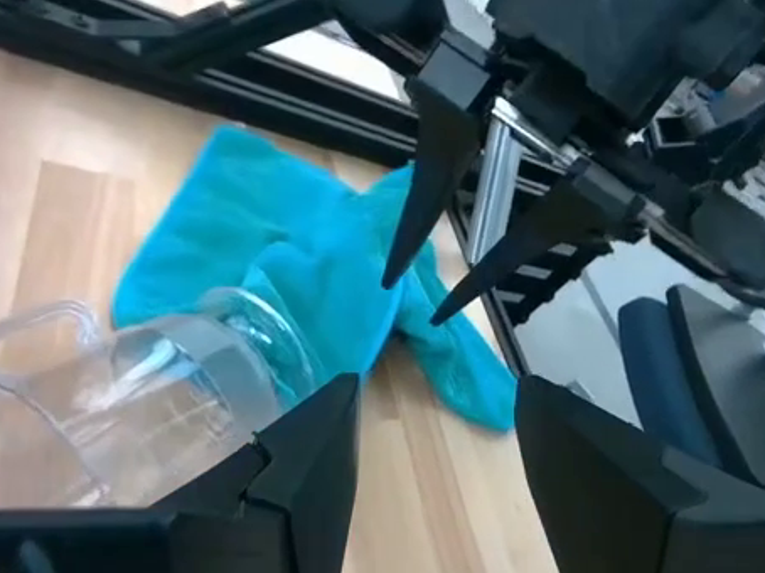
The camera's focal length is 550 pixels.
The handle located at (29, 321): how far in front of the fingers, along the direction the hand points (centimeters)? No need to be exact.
Approx. 11 centimeters
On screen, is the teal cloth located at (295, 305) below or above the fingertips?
Above
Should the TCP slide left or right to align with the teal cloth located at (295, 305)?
Left
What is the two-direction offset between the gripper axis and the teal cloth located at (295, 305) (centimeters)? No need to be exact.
Left by 6 centimeters / down by 4 centimeters
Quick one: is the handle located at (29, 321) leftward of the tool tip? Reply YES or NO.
YES
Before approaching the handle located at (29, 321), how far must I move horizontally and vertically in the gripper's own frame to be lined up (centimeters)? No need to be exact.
Left by 16 centimeters / down by 3 centimeters
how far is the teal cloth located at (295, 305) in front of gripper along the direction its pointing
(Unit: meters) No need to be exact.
Approx. 0.15 meters
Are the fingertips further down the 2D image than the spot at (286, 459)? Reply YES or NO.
NO
